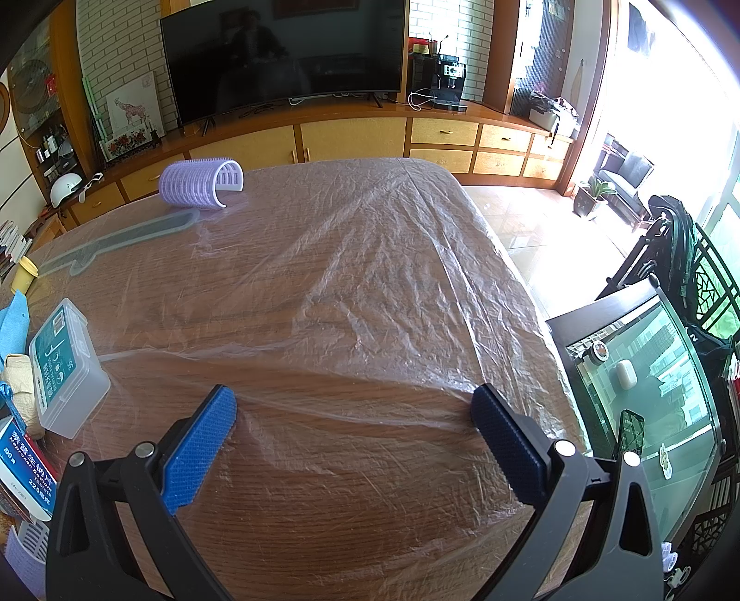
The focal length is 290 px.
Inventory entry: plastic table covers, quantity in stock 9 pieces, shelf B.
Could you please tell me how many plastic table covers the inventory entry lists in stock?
9 pieces

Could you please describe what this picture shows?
A gripper with two blue-padded fingers is held over a wooden table covered in clear plastic, with a few small items on it and a living room with a television behind.

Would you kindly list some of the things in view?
There is a table, a television, wooden cabinets, a clear plastic case, a potted plant, a phone and a glass-topped table.

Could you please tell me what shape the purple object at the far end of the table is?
It is a hollow cylinder, like a short tube.

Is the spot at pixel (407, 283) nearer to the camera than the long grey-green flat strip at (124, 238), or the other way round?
the spot at pixel (407, 283)

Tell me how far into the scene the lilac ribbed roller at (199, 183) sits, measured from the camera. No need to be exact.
7 inches

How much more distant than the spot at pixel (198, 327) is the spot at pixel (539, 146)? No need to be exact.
51 inches

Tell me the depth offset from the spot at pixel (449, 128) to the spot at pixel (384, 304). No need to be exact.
-46 inches

